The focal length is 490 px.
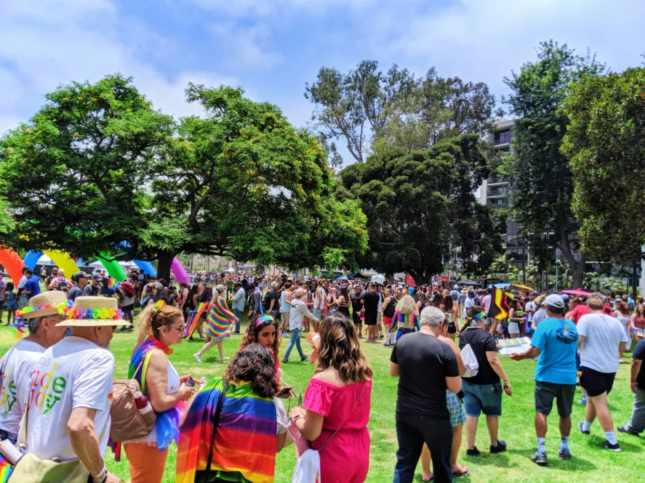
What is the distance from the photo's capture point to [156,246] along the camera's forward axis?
21.8 m

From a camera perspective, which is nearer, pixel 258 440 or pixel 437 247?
pixel 258 440

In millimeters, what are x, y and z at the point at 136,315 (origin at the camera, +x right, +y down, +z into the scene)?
(-7193, 2861, 19078)

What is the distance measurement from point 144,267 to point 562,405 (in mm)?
33427

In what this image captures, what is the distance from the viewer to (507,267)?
171ft

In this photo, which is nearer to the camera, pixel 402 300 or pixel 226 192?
pixel 402 300

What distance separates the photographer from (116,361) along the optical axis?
9.77 m

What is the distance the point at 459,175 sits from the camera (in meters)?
36.9

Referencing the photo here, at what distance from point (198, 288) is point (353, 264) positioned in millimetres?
10976

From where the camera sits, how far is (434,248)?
117 ft

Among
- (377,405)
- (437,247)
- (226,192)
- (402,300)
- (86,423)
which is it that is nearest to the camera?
(86,423)

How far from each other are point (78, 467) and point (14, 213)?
23.1 m

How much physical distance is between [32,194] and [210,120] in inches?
331

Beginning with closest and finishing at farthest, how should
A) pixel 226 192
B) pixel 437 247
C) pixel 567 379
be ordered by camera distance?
pixel 567 379, pixel 226 192, pixel 437 247

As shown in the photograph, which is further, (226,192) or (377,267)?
(377,267)

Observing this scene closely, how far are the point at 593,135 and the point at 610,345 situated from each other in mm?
13128

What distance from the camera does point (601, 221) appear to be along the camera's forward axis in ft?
59.4

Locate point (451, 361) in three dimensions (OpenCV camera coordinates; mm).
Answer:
(1028, 951, 3924)

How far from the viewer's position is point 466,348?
17.7 ft

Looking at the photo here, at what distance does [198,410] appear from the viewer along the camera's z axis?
8.83 feet

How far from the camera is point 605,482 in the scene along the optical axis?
16.6 ft

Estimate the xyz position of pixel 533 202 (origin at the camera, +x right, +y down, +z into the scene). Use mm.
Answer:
(13986, -2568, 32719)

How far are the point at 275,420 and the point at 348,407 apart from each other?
519mm
